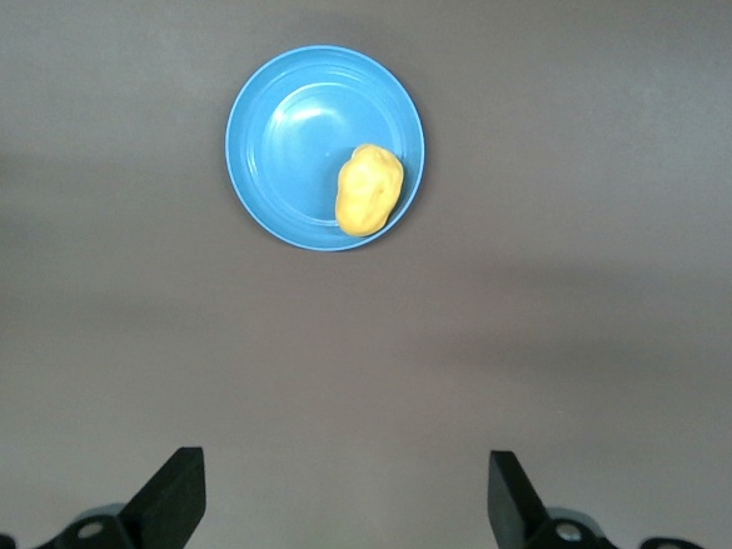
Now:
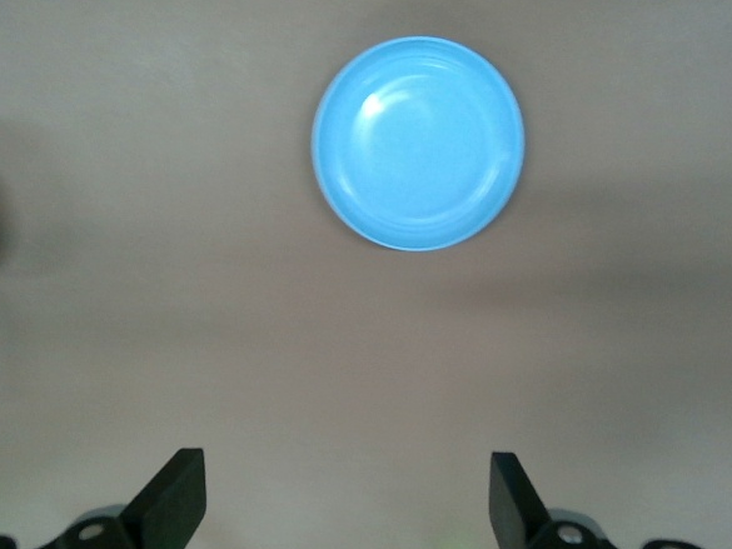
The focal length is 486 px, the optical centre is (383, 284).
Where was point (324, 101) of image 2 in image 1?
[243, 91]
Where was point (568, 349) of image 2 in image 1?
[452, 369]
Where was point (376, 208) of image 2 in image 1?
[281, 203]
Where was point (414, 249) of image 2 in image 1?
[312, 248]
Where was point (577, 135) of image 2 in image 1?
[479, 165]
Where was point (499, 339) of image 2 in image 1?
[387, 350]
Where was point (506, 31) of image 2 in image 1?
[423, 58]
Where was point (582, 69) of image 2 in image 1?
[489, 105]
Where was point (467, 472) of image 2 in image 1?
[342, 482]
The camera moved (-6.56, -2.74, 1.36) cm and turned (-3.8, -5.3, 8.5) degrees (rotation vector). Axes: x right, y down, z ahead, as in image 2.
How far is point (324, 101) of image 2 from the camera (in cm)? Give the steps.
Match in image 1: (243, 91)
Lens distortion: small
With the camera's turn undone = (243, 91) rotated by (3.8, 5.3, -8.5) degrees = (258, 78)
Parallax in x = 258 - 324 = -66 px
Pixels from centre = 258 - 383 = -125 px
Depth = (focal length * move right - pixels from centre * move ahead) / parallax = (486 * (-6.56) - (-125) * 1.36) / (-66) = (-3188.16 - (-170)) / (-66) = -3018.16 / (-66) = 45.7 cm
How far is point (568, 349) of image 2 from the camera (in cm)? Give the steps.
Match in image 1: (452, 369)
Lens distortion: small
With the camera's turn undone = (452, 369) rotated by (3.8, 5.3, -8.5) degrees = (507, 323)
Parallax in x = 507 - 568 = -61 px
Pixels from centre = 507 - 383 = 124 px
Depth = (focal length * move right - pixels from centre * move ahead) / parallax = (486 * (-6.56) - 124 * 1.36) / (-61) = (-3188.16 - 168.64) / (-61) = -3356.8 / (-61) = 55.0 cm
